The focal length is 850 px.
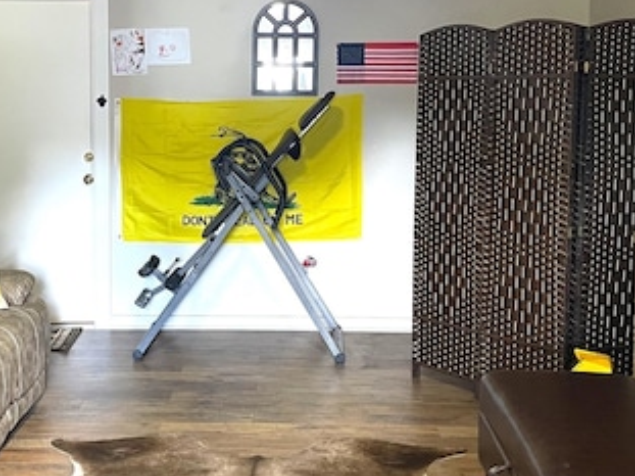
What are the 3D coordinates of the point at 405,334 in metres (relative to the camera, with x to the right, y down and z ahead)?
(0.52, 0.57, 5.22)

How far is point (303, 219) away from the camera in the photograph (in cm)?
508

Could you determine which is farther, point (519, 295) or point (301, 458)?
point (519, 295)

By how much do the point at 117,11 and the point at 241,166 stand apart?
1201 mm

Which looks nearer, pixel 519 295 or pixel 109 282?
pixel 519 295

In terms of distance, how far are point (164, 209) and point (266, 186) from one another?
70cm

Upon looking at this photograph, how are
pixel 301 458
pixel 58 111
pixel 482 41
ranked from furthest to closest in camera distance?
pixel 58 111
pixel 482 41
pixel 301 458

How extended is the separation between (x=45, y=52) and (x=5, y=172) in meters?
0.77

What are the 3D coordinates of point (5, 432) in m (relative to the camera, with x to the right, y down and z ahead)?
(-1.26, 0.78, 3.40)

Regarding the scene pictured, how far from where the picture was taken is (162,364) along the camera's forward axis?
4530mm

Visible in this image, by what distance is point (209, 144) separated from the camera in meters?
4.97

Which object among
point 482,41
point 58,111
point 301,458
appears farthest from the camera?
point 58,111

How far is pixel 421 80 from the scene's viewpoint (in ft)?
14.2

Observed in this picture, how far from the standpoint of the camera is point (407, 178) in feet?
16.8

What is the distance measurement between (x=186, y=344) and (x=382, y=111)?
178 cm

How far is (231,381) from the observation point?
4.31 m

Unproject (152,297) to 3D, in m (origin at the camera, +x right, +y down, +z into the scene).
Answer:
(-0.96, 0.34, 4.88)

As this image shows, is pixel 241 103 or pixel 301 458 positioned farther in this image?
pixel 241 103

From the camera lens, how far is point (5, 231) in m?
5.05

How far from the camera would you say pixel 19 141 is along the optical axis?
4.97 m

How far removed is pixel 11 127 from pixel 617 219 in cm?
340

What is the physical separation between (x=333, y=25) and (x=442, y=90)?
1.00m

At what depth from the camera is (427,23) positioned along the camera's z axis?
4.98 m
